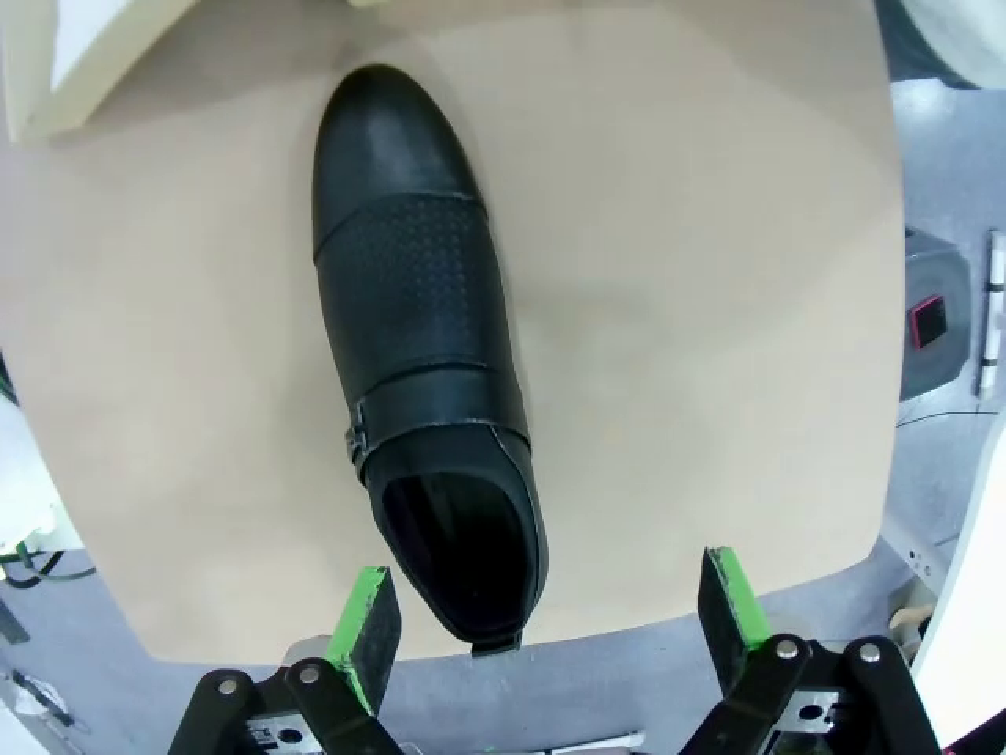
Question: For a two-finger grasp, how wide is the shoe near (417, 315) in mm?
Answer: 77

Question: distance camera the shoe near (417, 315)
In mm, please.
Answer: 221

